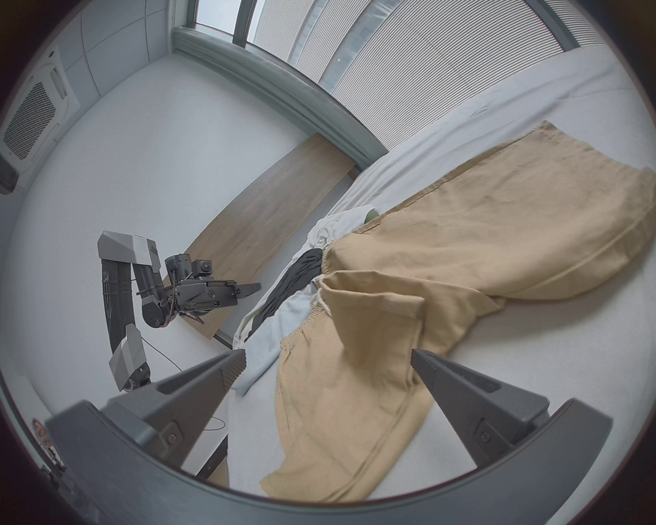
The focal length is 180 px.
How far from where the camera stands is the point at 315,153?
1.133 m

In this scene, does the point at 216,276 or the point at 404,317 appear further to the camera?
the point at 216,276

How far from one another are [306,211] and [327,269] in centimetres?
79.7

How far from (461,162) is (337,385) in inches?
15.39

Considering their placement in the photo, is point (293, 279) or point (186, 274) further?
point (293, 279)

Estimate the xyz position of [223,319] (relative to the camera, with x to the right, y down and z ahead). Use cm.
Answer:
(-52.9, 28.4, 79.6)

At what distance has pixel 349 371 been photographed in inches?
6.72

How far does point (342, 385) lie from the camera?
0.162m

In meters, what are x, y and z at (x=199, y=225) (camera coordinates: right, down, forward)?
(-0.707, -0.208, 0.833)

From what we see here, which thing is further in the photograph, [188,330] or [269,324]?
[188,330]

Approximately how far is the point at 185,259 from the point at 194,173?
903 mm

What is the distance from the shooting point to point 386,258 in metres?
0.181

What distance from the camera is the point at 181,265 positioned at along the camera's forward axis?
0.290m

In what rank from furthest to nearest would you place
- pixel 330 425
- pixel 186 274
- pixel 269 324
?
pixel 269 324 → pixel 186 274 → pixel 330 425

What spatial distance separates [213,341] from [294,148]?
1.354m

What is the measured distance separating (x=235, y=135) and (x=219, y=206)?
0.549 metres

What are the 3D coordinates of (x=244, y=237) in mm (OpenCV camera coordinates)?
(-451, -142, 903)

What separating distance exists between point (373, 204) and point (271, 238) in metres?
0.646

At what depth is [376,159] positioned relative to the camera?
1.126 meters

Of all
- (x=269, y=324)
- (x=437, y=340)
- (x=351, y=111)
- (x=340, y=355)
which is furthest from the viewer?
(x=351, y=111)

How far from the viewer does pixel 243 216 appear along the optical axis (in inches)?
36.04

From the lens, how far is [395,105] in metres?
0.826

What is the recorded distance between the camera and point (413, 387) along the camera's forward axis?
0.346ft
